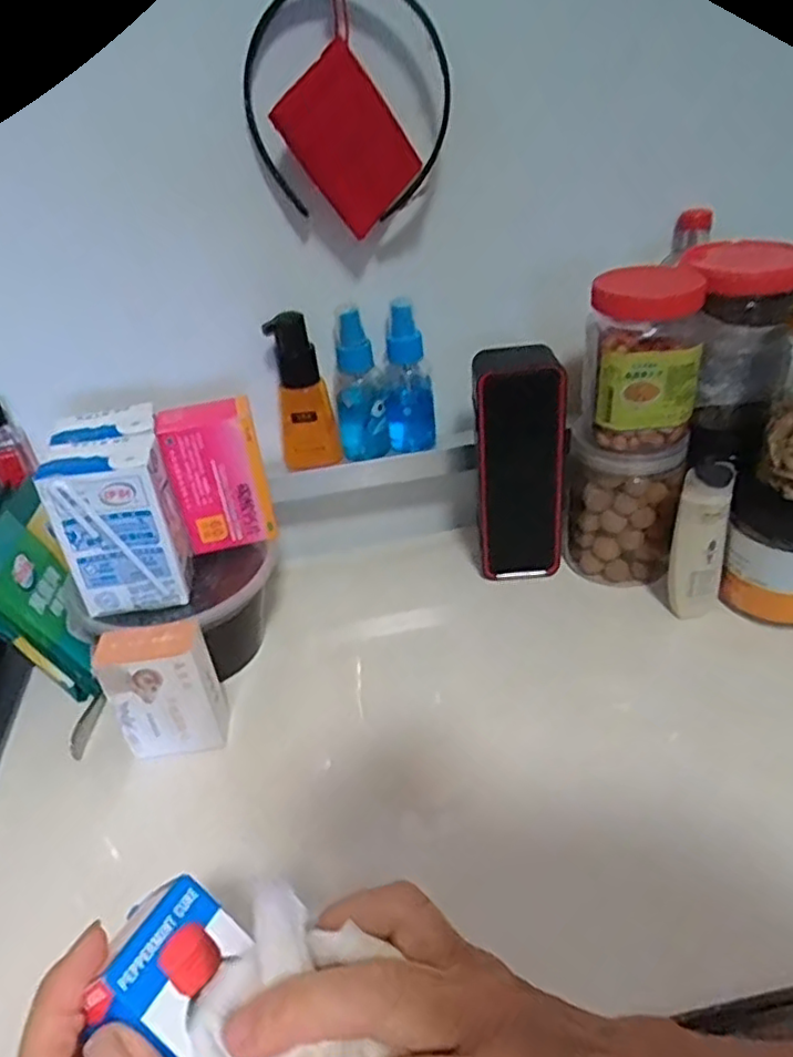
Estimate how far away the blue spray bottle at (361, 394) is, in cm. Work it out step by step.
Opposite edges: (348, 307), (366, 460)
Physical size ≈ 11.8 cm
Size in the image = √((366 - 348)² + (460 - 307)²) = 154 px
Focal length ≈ 710 px
Depth = focal length · physical size / size in the image = 710 · 11.8 / 154 = 54.4 cm
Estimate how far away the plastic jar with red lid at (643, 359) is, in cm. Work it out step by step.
Opposite edges: (648, 265), (636, 454)
Physical size ≈ 13.0 cm
Size in the image = √((648 - 636)² + (454 - 265)²) = 189 px
Depth = focal length · physical size / size in the image = 710 · 13.0 / 189 = 48.8 cm
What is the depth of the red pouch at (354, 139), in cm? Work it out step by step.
Opposite edges: (303, 75), (391, 203)
Physical size ≈ 10.0 cm
Size in the image = √((391 - 303)² + (203 - 75)²) = 155 px
Depth = focal length · physical size / size in the image = 710 · 10.0 / 155 = 45.8 cm
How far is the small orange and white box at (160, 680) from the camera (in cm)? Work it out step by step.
Opposite edges: (144, 626), (177, 755)
Physical size ≈ 8.3 cm
Size in the image = √((177 - 144)² + (755 - 626)²) = 133 px
Depth = focal length · physical size / size in the image = 710 · 8.3 / 133 = 44.3 cm
